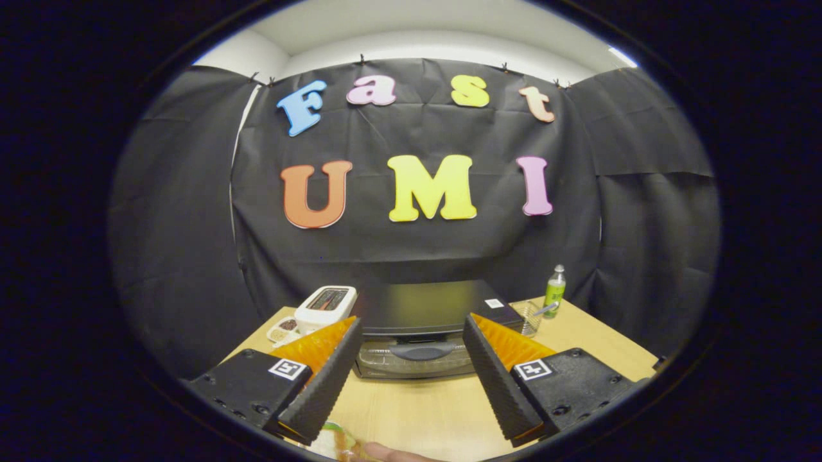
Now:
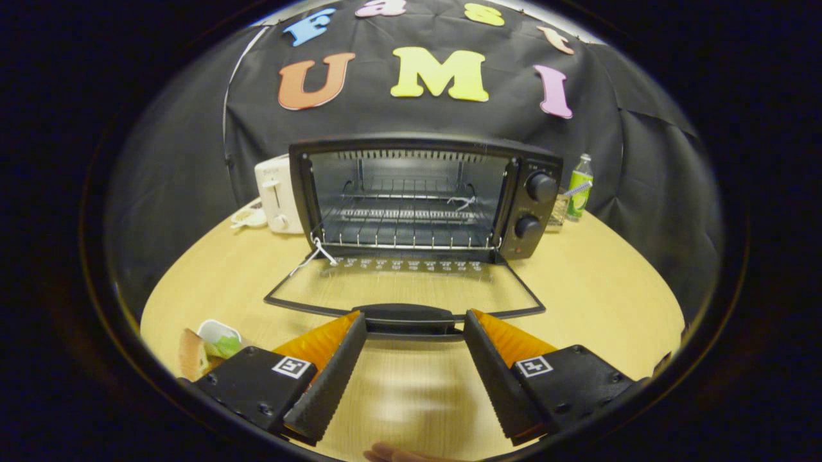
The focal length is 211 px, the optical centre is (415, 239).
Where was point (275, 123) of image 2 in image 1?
[285, 239]
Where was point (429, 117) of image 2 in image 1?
[425, 242]
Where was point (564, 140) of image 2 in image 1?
[544, 235]
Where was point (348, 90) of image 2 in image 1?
[350, 211]
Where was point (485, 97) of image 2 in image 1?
[474, 213]
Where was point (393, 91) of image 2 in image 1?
[391, 215]
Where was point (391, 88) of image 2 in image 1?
[389, 212]
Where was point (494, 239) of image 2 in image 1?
hidden
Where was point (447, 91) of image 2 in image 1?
[439, 212]
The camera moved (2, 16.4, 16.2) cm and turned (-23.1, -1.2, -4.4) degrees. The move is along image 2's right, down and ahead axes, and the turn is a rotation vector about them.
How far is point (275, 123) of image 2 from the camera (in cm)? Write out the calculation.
Same point in image 1: (285, 239)
Lens distortion: too large to triangulate
Depth by eye ≈ 53.8 cm
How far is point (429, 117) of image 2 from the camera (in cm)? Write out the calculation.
Same point in image 1: (425, 242)
Lens distortion: too large to triangulate
Depth by eye ≈ 59.5 cm
